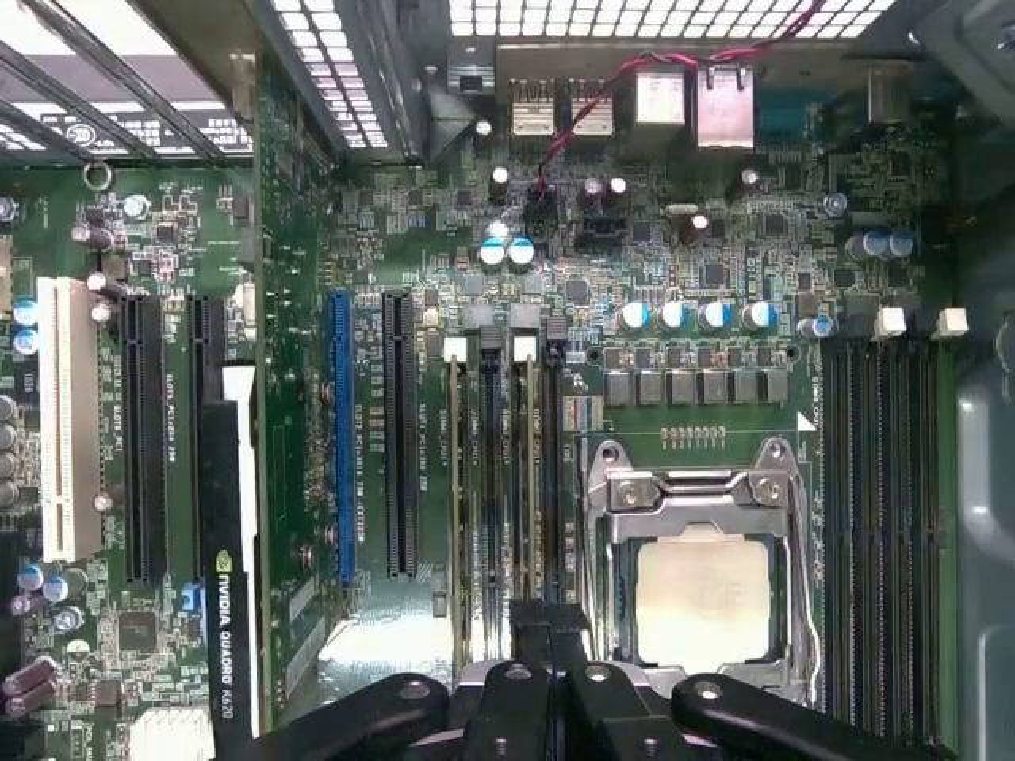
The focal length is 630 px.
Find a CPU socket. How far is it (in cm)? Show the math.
Pixel: (698, 588)
Opposite edges: (585, 572), (809, 570)
Apparent span = √((809 - 585)² + (572 - 570)²) = 224 px
Actual span ≈ 7.4 cm
Distance from the camera = focal length · actual span / apparent span = 630 · 7.4 / 224 = 20.8 cm
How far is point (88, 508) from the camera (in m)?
0.192
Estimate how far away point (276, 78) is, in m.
0.141
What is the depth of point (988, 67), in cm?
15.3
